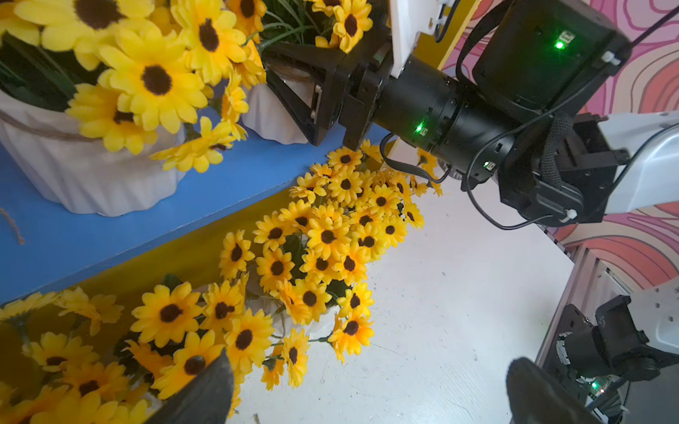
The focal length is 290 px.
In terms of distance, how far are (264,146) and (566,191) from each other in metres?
0.266

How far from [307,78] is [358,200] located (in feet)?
0.429

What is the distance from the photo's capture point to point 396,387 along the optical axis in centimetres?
34.6

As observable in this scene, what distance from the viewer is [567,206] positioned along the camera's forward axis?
207mm

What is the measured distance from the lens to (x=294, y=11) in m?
0.208

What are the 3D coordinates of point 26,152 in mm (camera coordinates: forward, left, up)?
(173, 167, 30)

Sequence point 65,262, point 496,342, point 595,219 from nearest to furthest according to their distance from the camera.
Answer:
point 65,262 < point 595,219 < point 496,342

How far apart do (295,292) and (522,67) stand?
227 millimetres

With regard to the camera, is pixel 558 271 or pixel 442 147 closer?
pixel 442 147

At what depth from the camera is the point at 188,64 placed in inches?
5.40

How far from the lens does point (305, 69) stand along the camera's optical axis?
20.7 centimetres

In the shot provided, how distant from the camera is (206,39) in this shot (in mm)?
143

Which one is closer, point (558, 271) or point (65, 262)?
point (65, 262)

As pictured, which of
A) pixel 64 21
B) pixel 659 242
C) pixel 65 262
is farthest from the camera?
pixel 659 242

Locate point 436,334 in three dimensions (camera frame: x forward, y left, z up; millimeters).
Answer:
(397, -139, -163)

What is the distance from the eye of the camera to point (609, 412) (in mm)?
407

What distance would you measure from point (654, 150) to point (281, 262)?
0.967 feet

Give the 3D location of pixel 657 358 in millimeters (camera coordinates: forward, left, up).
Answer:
(343, -426, -184)

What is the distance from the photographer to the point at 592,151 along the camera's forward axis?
20.2 cm

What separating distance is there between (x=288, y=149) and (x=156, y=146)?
0.129 m

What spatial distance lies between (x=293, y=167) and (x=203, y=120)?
147 mm

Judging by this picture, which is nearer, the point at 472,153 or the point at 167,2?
the point at 167,2

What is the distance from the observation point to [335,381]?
33.1cm
